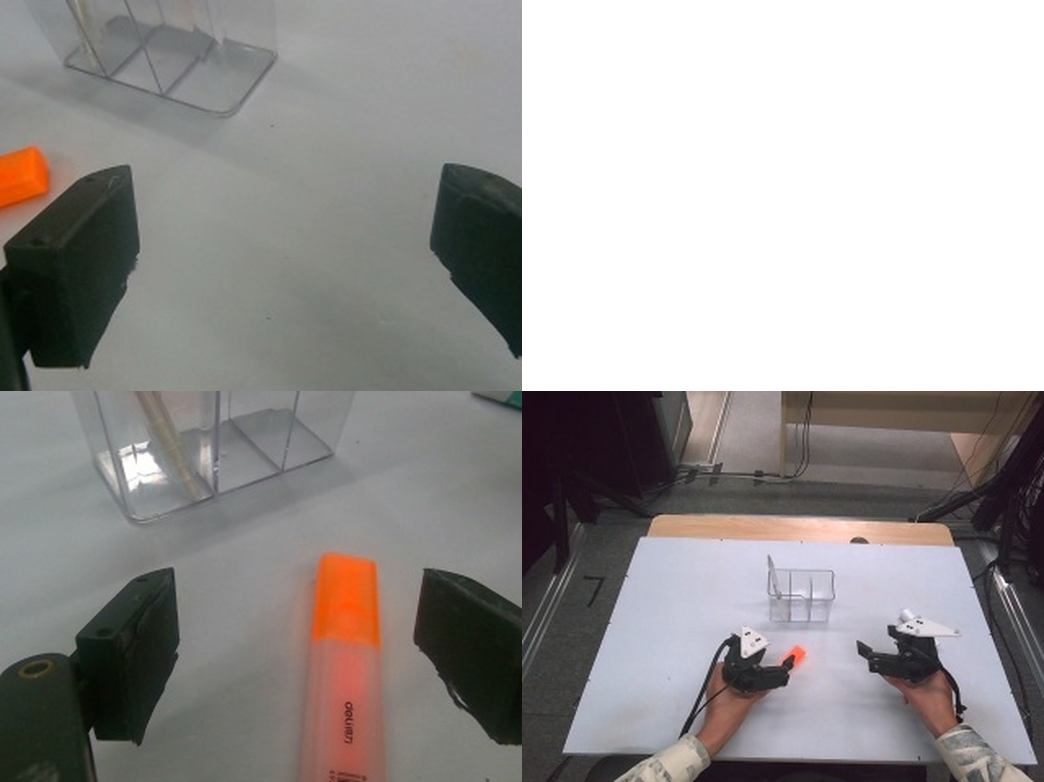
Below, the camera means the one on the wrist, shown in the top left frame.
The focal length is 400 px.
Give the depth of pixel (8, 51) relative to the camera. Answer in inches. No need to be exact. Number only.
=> 10
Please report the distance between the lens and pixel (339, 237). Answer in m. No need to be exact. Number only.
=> 0.16
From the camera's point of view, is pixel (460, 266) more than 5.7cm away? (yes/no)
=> Yes
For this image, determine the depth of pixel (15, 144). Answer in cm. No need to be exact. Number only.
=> 21
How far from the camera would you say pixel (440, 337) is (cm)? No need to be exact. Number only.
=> 14
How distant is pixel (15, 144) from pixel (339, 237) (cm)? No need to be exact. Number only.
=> 18
